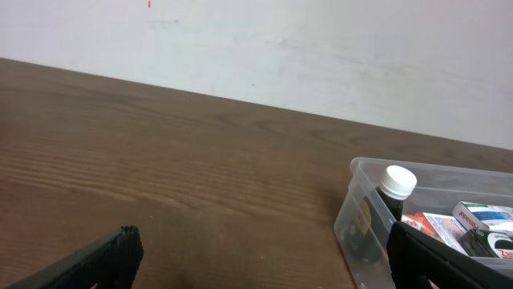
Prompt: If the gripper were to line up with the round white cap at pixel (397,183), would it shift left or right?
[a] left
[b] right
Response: b

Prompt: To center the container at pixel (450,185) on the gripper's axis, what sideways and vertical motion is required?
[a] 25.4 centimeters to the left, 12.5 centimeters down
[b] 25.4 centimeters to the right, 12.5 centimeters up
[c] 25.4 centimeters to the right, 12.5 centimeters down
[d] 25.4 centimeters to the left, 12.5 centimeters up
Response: c

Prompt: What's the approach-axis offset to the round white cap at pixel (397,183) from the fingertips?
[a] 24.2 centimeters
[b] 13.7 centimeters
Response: b

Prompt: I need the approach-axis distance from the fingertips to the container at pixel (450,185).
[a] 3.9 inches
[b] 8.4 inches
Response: b

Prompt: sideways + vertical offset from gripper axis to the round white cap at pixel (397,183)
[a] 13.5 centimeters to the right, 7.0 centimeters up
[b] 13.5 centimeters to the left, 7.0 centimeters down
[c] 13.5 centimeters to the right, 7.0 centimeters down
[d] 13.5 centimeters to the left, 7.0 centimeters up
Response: c

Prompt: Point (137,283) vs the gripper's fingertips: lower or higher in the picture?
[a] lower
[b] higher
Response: a

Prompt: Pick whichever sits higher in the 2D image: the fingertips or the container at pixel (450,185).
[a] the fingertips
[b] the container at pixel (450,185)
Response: b

